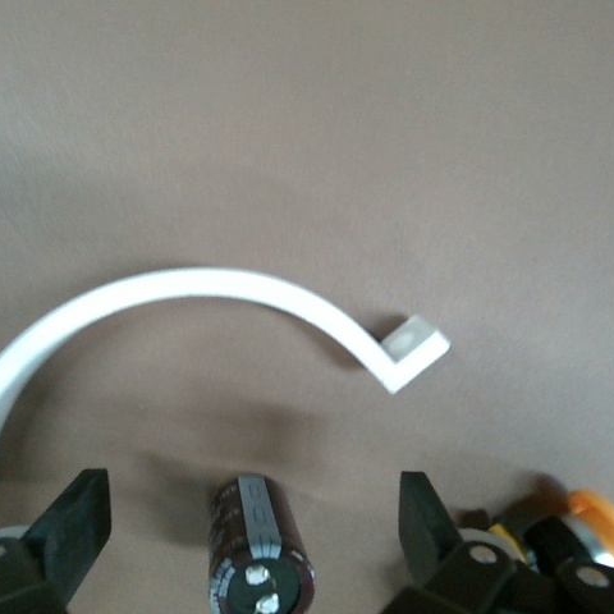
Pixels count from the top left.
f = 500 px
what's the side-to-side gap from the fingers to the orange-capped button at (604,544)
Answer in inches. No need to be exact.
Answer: 5 right
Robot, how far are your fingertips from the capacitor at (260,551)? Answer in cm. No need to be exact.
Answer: 3
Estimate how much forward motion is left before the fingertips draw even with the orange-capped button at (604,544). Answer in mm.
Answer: 9
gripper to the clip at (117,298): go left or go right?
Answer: left
